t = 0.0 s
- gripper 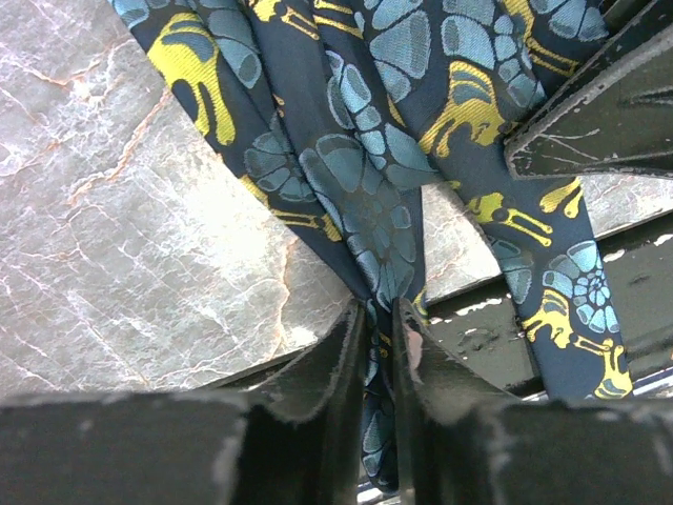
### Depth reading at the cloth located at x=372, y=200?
14.5 centimetres.

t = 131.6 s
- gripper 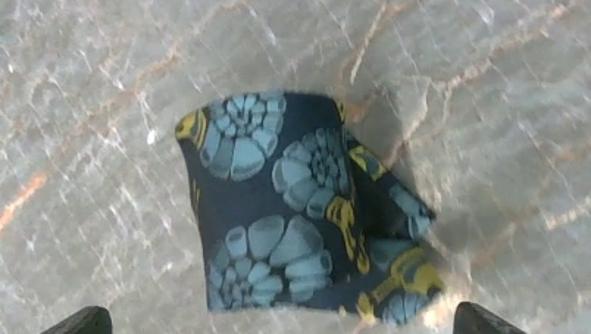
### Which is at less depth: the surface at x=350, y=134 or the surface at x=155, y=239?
The surface at x=350, y=134.

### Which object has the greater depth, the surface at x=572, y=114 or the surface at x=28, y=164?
The surface at x=28, y=164.

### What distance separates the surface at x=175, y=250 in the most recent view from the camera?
31.5 centimetres.

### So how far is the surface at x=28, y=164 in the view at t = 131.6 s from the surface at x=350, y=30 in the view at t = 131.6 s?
20.2 centimetres.

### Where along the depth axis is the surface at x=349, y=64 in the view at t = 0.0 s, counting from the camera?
13.2 centimetres.

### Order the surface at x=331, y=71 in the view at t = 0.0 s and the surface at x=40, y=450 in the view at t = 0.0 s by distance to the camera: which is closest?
The surface at x=40, y=450 in the view at t = 0.0 s.

